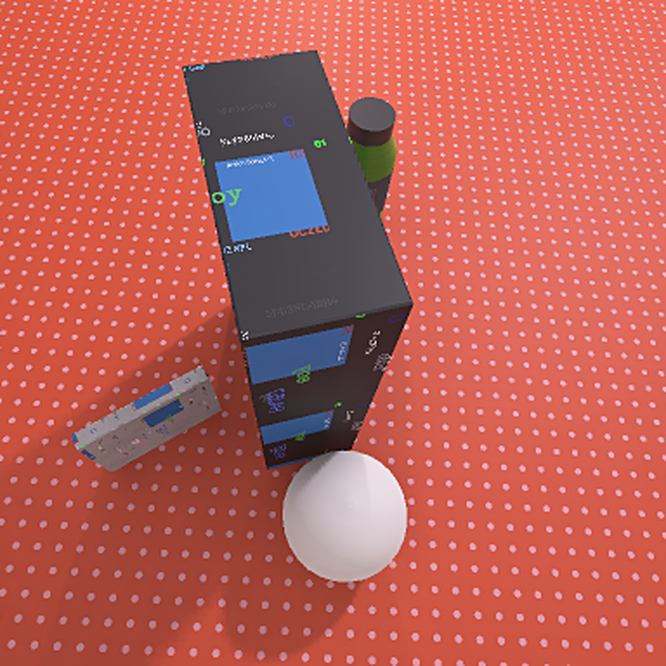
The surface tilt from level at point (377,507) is 24°.
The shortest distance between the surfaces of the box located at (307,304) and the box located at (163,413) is 2.0 cm.
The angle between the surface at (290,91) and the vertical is 90°.
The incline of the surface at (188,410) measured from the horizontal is 90°.
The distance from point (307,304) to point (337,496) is 13.0 cm.
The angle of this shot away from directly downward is 26°.
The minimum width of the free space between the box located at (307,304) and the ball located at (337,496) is 0.6 cm.
